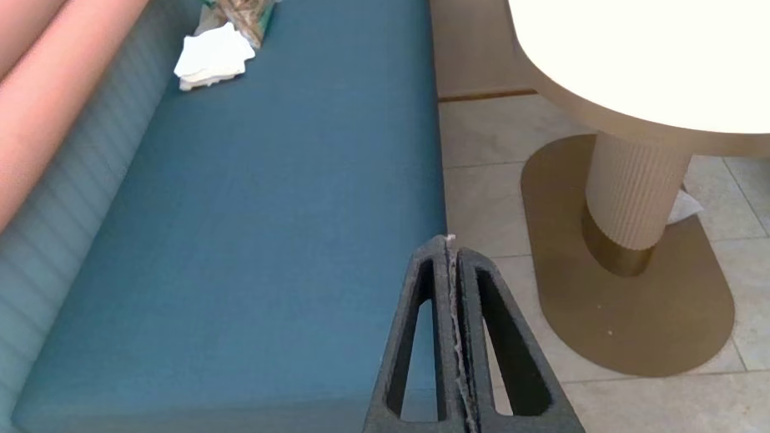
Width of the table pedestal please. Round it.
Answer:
about 41 centimetres
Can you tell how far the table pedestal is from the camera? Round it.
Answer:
about 116 centimetres
